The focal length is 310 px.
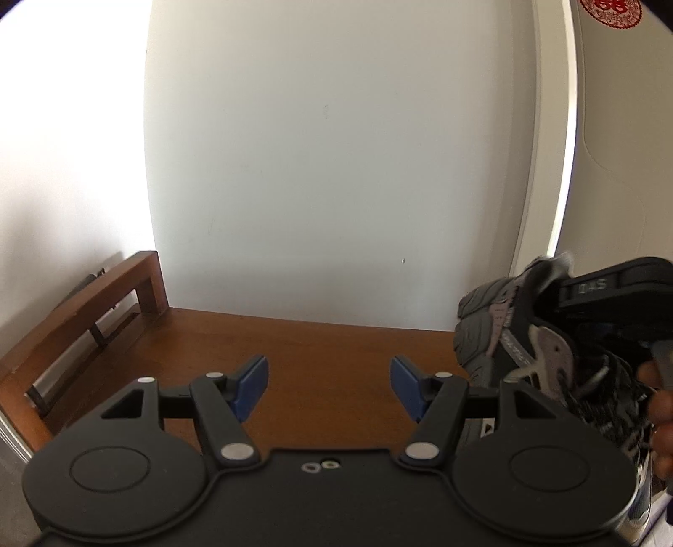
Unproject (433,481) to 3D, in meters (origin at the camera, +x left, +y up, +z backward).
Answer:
(-0.019, -0.038, -0.051)

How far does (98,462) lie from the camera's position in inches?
1.75

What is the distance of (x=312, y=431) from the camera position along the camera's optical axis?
0.28m

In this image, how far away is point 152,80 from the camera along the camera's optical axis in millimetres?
394

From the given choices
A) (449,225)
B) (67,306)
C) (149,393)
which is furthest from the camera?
(449,225)

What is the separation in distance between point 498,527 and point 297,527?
0.111 ft

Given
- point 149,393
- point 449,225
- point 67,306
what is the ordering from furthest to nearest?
point 449,225, point 67,306, point 149,393

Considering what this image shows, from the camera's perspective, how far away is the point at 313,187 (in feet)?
1.64

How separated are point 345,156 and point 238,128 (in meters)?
0.19

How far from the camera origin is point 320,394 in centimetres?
32.4

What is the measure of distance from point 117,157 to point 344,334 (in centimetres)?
45.1

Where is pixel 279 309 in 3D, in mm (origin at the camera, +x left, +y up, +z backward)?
(110, -41, -601)

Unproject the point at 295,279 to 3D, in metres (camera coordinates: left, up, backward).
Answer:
(0.075, 0.016, -0.573)

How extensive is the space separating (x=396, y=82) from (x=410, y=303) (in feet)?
1.30

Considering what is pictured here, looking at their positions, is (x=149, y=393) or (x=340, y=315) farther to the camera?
(x=340, y=315)

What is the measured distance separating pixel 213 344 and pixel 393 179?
37.1cm

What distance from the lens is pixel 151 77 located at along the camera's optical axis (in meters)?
0.39

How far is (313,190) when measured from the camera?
50.2 cm

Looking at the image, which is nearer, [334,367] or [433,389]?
[433,389]

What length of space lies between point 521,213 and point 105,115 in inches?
28.23

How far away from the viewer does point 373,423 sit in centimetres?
29.3

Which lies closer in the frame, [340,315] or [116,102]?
[116,102]

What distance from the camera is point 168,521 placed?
3.6cm
